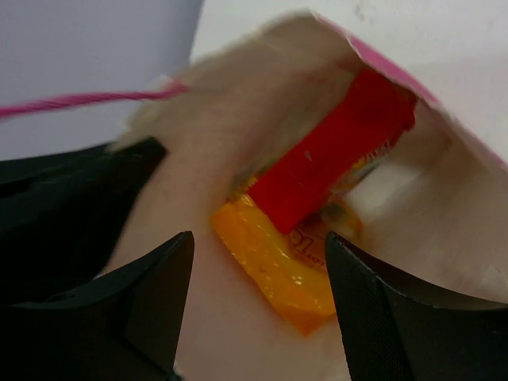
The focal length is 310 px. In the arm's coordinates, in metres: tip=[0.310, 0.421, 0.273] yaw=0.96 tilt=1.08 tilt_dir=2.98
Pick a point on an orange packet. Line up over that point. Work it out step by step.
Orange packet: at (277, 275)
Going straight down, the gripper lands at: (400, 219)
Gap right in the image ≈ -0.045 m
Gap up in the image ≈ -0.039 m
Image right, in the arm's axes = (cos(yaw), sin(yaw)) = (cos(0.96), sin(0.96)) = (0.574, 0.819)
Image up, in the arm's axes = (-sin(yaw), cos(yaw)) = (-0.819, 0.574)
Move = gap right × image right + gap up × image up = -0.045 × (0.574, 0.819) + (-0.039) × (-0.819, 0.574) = (0.006, -0.059) m
Target = tip + move = (0.310, 0.421) + (0.006, -0.059) = (0.316, 0.362) m
Length of the move = √(0.006² + (-0.059)²) = 0.059 m
Already lined up (within 0.02 m)? 0.059 ≥ 0.02, so no
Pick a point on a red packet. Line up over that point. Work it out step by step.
Red packet: at (332, 154)
Going straight down, the gripper lands at: (400, 219)
Gap right in the image ≈ -0.011 m
Gap up in the image ≈ 0.053 m
Image right, in the arm's axes = (cos(yaw), sin(yaw)) = (cos(0.96), sin(0.96)) = (0.574, 0.819)
Image up, in the arm's axes = (-sin(yaw), cos(yaw)) = (-0.819, 0.574)
Move = gap right × image right + gap up × image up = -0.011 × (0.574, 0.819) + 0.053 × (-0.819, 0.574) = (-0.050, 0.021) m
Target = tip + move = (0.310, 0.421) + (-0.050, 0.021) = (0.260, 0.442) m
Length of the move = √((-0.050)² + 0.021²) = 0.054 m
Already lined up (within 0.02 m)? 0.054 ≥ 0.02, so no
